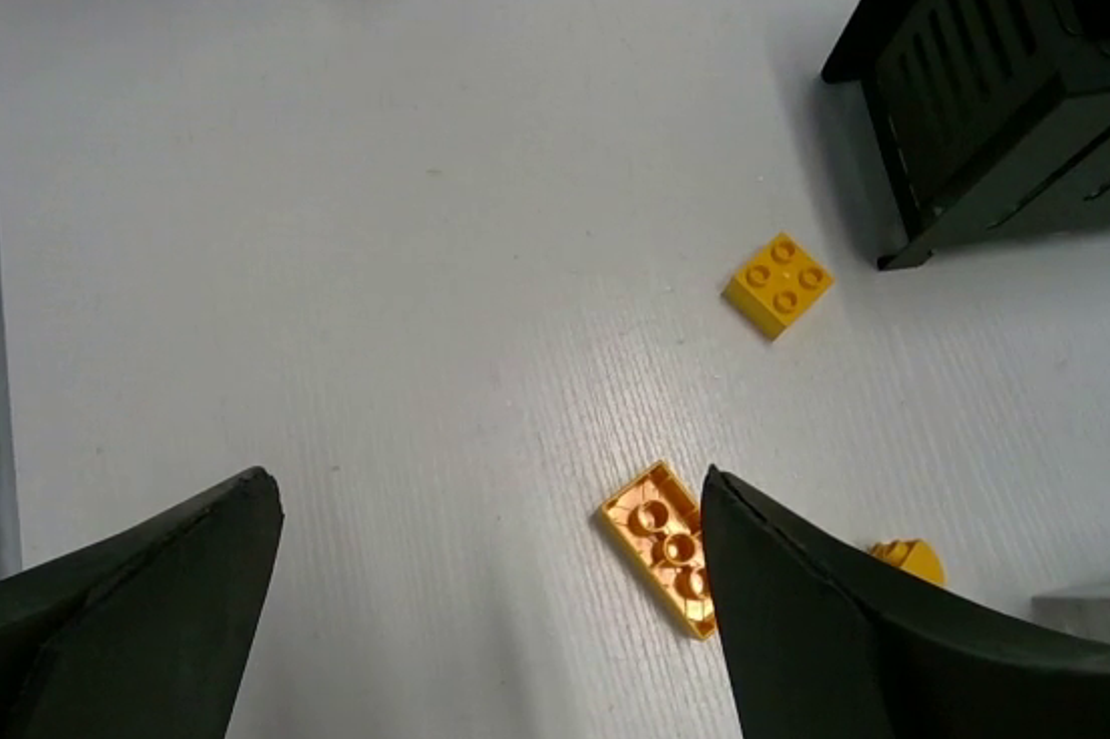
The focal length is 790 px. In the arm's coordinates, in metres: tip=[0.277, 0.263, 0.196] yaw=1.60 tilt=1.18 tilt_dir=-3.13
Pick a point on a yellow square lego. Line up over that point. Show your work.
Yellow square lego: at (783, 280)
Where the gripper would land: (497, 568)
Error right in the picture ~ 0.121 m
Error up in the picture ~ 0.120 m
Picture right, in the arm's axes = (cos(yaw), sin(yaw)) = (cos(1.60), sin(1.60)) = (-0.029, 1.000)
Picture up, in the arm's axes = (-sin(yaw), cos(yaw)) = (-1.000, -0.029)
Move = error right * picture right + error up * picture up = 0.121 * (-0.029, 1.000) + 0.120 * (-1.000, -0.029) = (-0.124, 0.118) m
Target = tip + move = (0.277, 0.263) + (-0.124, 0.118) = (0.153, 0.381) m
Length of the move = sqrt((-0.124)**2 + 0.118**2) = 0.171 m
Lined up before moving (within 0.02 m)? 0.171 >= 0.02, so no
